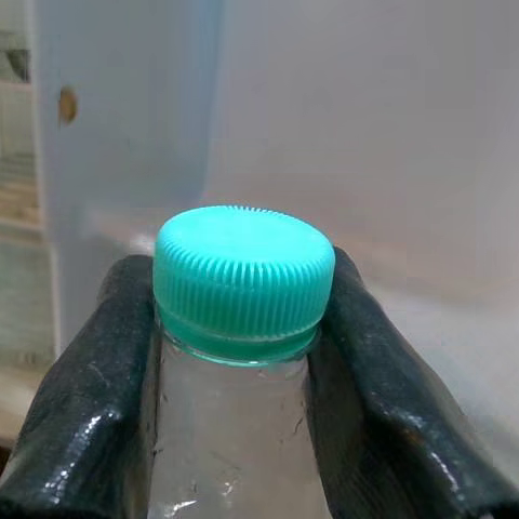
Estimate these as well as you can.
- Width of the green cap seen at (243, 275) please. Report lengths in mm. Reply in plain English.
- The width across the green cap seen at (243, 275) works out to 28 mm.
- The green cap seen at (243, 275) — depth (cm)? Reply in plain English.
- From where the picture was taken, the green cap seen at (243, 275) is about 6.2 cm away.
